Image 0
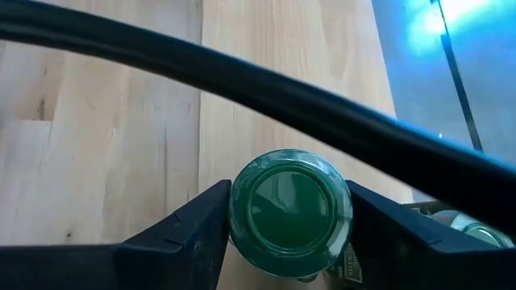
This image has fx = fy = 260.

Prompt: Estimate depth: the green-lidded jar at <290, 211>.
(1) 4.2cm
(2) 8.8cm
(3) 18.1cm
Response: 2

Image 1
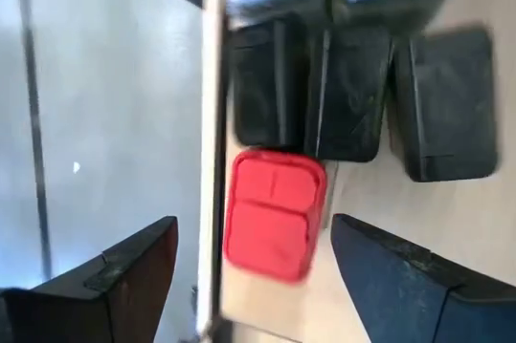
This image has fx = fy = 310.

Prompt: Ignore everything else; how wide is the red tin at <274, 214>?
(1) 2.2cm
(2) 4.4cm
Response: 2

